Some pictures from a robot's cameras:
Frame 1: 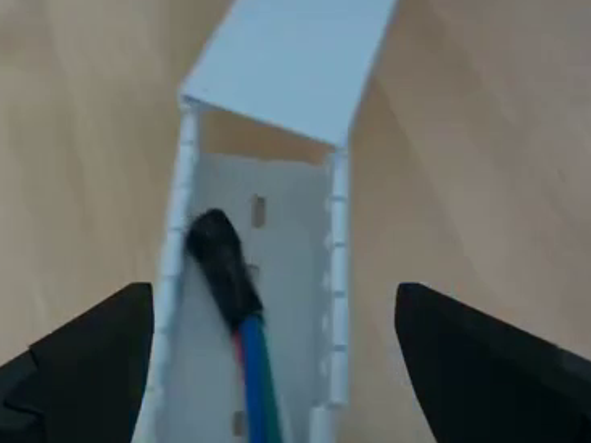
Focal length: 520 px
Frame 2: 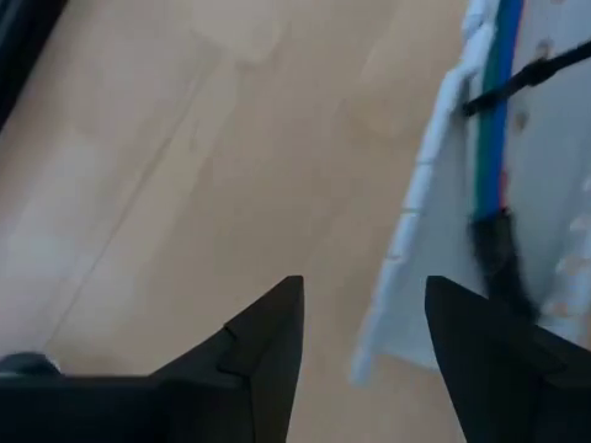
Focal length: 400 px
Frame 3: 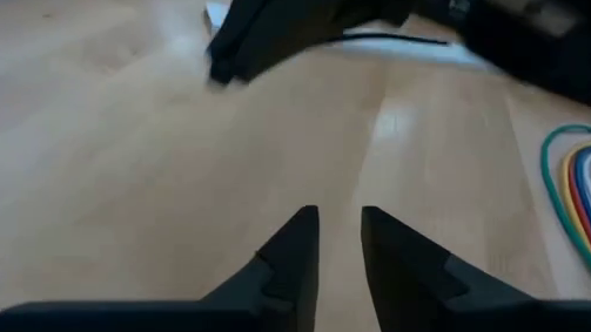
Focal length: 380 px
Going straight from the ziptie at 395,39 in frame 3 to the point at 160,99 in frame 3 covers 0.300 m.
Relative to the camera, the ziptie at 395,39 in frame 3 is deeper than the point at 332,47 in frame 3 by 0.058 m.
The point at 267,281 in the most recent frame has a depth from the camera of 0.065 m.
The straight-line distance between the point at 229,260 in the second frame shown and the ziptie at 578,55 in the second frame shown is 0.152 m.
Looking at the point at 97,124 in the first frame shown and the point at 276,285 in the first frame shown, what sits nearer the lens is the point at 276,285 in the first frame shown.
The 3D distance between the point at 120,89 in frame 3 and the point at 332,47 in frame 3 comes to 0.215 m.
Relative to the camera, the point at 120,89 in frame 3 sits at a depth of 0.239 m.
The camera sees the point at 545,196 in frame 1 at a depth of 0.211 m.
